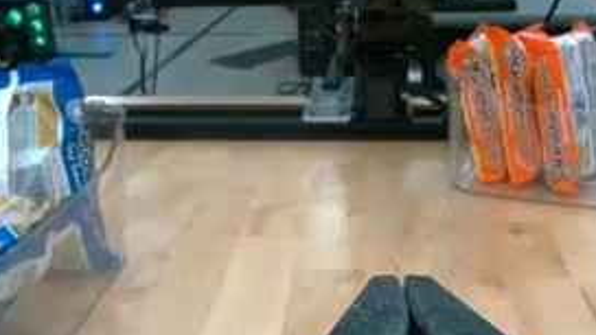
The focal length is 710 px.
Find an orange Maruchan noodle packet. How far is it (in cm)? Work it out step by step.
Location: (472, 71)
Edges: (465, 43), (493, 182)
Apparent size = sqrt((493 - 465)**2 + (182 - 43)**2) = 142 px
Physical size ~ 12.2 cm
Depth = focal length * physical size / apparent size = 710 * 12.2 / 142 = 61.0 cm
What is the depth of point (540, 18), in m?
1.065
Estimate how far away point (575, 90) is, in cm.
58.5
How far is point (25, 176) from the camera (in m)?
0.452
